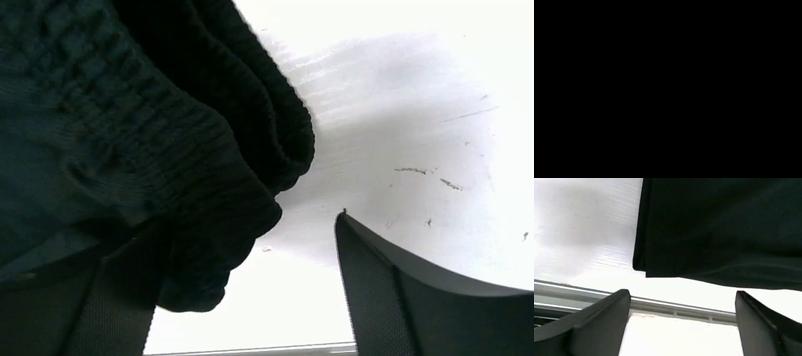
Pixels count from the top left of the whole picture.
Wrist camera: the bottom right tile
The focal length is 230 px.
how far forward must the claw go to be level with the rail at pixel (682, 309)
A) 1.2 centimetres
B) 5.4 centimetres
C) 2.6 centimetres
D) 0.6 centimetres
B
